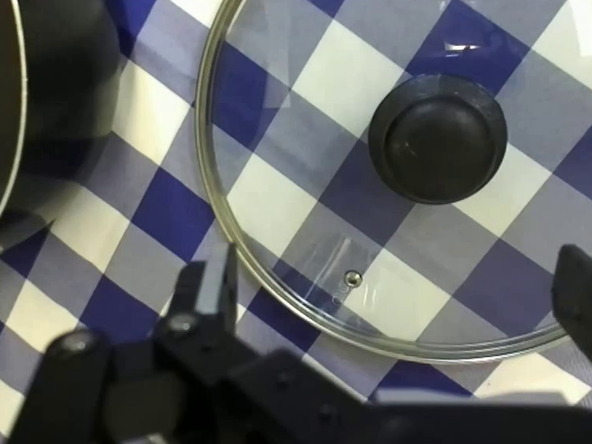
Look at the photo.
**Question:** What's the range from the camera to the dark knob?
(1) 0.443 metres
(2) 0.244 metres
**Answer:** 2

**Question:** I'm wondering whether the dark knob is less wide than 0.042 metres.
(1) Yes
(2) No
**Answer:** 2

